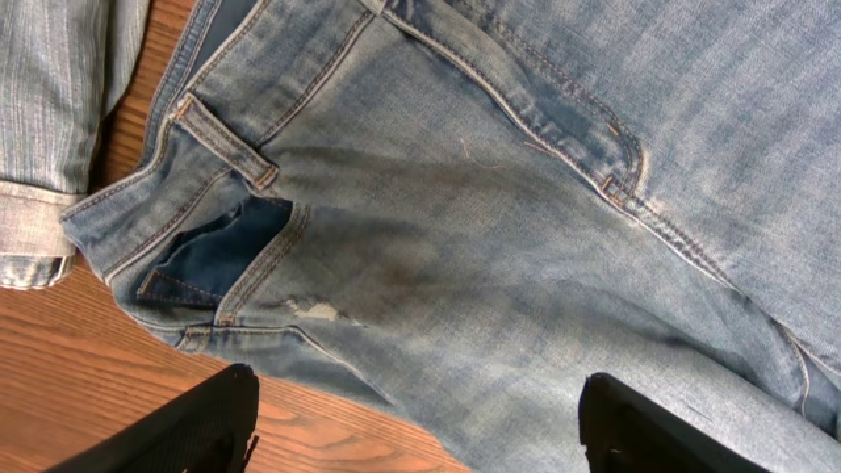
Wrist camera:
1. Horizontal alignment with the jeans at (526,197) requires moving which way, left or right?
Right!
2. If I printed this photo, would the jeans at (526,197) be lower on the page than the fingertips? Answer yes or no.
No
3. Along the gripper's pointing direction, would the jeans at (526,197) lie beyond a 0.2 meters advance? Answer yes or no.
no
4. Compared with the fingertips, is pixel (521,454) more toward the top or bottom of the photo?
Bottom
